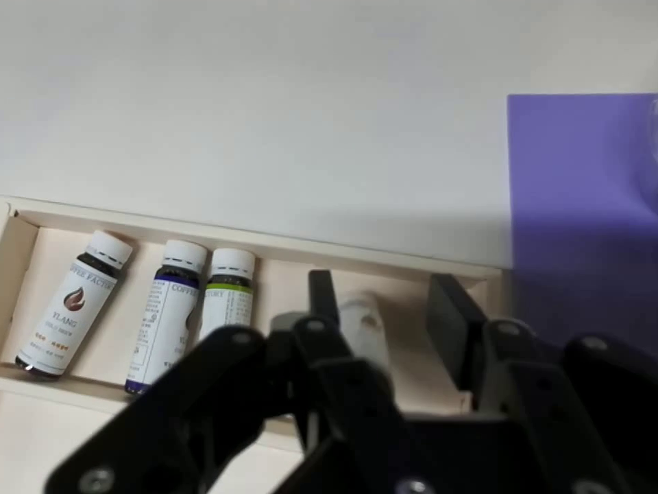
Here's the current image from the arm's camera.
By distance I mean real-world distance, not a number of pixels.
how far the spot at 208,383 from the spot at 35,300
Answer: Approximately 21.4 cm.
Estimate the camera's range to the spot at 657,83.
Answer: Approximately 28.3 cm.
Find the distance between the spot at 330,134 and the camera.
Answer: Approximately 28.5 cm.
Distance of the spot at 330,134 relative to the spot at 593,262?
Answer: Approximately 15.0 cm.
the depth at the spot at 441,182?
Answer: Approximately 27.4 cm.
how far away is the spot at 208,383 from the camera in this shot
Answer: Approximately 10.0 cm.
